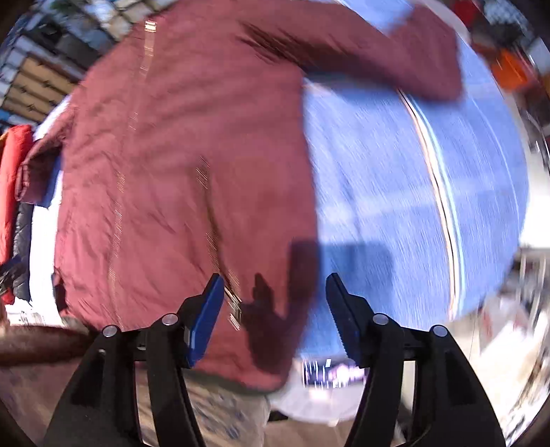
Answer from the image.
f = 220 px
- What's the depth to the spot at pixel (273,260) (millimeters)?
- Looks like 191mm.
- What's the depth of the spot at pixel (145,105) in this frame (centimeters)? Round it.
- Looks like 24cm.
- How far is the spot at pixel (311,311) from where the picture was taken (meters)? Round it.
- I'd say 0.18m.
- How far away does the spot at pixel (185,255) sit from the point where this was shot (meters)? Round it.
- That's 0.21m.
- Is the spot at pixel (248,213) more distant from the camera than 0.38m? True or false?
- False.
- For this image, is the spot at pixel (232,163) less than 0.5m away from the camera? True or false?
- True.
